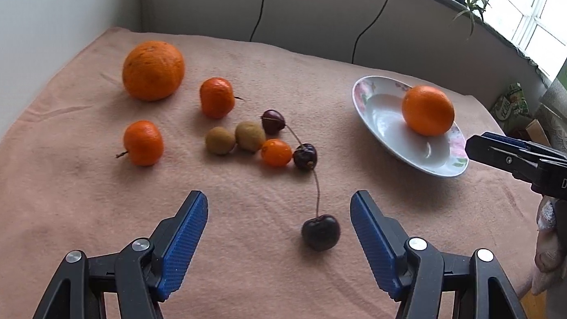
Where should a robot be, right or left of the plate at (378, 98), to pull it away from the side edge of the picture it's nearest? Left
Which half of the picture (left or right) would you mask so that the plate at (378, 98) stays visible? Left
